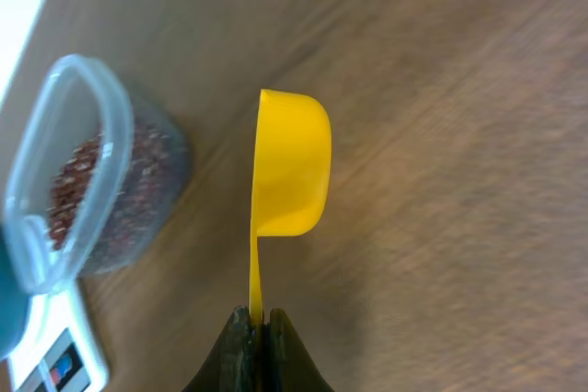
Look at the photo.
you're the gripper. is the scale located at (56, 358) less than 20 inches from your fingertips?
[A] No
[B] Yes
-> B
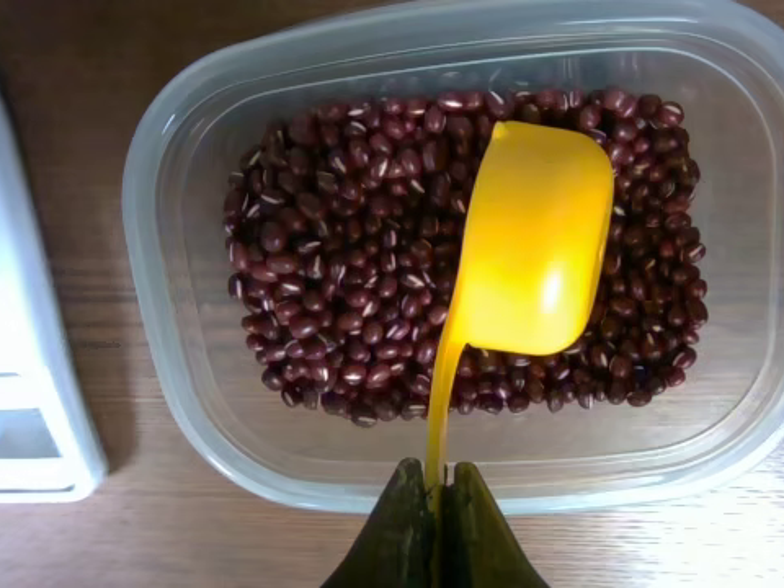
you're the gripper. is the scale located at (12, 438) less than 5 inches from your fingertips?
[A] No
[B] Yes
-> A
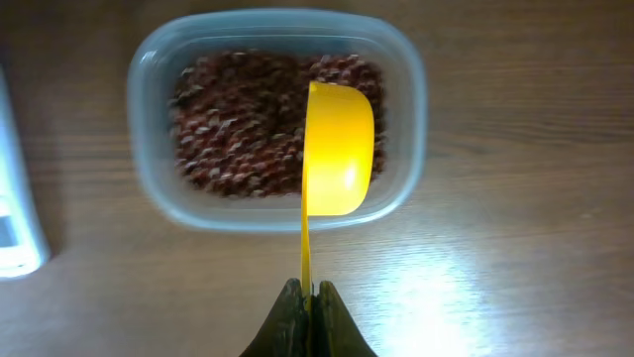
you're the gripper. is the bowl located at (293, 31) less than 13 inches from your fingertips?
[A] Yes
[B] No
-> A
